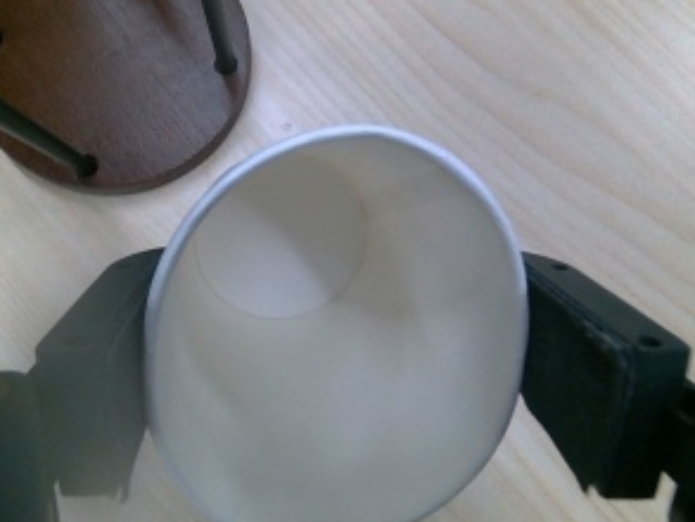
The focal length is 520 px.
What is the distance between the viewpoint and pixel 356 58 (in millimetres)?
206

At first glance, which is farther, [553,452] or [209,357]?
[553,452]

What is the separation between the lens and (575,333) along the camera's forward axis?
0.080 metres

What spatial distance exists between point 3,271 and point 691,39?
0.286 meters

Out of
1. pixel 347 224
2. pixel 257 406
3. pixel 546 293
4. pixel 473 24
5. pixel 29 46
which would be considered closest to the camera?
pixel 546 293

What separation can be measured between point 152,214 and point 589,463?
0.162 metres

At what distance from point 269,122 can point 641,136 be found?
0.147m

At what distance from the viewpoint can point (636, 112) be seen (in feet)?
0.710

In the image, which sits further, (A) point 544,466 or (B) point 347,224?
(A) point 544,466

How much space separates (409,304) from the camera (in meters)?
0.125

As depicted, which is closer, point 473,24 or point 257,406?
point 257,406

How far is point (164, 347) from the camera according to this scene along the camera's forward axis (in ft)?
0.265

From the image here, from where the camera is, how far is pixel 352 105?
203 millimetres

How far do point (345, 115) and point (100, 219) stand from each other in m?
0.103

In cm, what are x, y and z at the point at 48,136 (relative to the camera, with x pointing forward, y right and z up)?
(14.2, -8.8, 3.7)

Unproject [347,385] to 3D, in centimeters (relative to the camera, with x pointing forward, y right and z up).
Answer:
(12.4, 0.0, -3.0)

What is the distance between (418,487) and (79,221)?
6.18 inches

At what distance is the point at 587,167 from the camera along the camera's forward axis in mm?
211

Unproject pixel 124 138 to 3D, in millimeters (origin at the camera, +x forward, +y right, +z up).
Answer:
(181, -82, 45)

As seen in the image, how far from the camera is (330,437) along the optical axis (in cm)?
10.5

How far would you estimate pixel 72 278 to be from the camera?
0.183 meters

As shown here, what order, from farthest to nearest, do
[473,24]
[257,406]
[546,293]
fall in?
[473,24] > [257,406] > [546,293]

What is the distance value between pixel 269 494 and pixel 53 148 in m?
0.122
